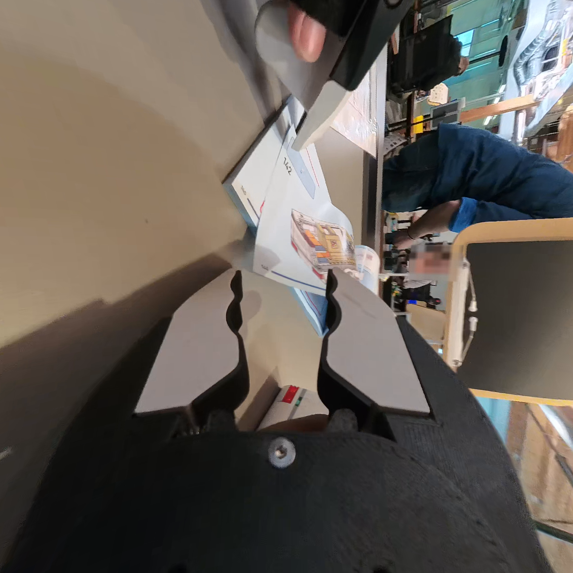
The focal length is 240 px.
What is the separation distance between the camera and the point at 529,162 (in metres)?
0.898

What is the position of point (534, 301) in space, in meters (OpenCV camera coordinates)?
(0.448, 0.027, 0.434)

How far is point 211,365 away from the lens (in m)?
0.073

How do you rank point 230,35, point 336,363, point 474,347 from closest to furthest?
point 336,363 → point 230,35 → point 474,347

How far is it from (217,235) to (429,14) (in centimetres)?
517.7

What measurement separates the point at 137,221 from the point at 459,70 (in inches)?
165.44

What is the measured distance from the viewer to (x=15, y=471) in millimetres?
71

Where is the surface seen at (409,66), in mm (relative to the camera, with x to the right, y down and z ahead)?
(1511, -2694, 2943)

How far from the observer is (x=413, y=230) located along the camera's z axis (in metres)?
1.129

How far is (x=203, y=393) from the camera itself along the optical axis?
65 millimetres

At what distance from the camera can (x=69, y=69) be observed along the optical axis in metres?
0.077

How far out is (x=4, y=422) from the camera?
6.8 centimetres

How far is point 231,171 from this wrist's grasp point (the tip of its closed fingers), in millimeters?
67

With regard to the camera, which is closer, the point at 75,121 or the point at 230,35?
the point at 75,121

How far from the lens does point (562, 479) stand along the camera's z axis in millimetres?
4128

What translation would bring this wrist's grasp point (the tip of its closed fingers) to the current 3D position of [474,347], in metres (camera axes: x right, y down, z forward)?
(0.366, 0.127, 0.321)

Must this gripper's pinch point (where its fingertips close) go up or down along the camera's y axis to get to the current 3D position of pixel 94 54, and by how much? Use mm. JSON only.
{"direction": "up", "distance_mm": 71}

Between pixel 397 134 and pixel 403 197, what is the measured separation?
3.509m

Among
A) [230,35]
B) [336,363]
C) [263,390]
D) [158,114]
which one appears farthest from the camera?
[263,390]

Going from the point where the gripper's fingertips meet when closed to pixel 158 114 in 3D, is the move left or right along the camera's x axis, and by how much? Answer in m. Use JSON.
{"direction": "left", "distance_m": 0.054}

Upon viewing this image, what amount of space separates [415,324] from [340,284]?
6.341 ft

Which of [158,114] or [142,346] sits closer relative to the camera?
[142,346]

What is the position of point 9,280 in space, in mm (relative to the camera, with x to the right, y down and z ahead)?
(-78, -2, 68)

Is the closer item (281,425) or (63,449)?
(63,449)

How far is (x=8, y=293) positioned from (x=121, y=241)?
0.113ft

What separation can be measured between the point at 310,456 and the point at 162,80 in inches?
5.76

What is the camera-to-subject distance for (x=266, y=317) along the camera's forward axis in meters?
0.180
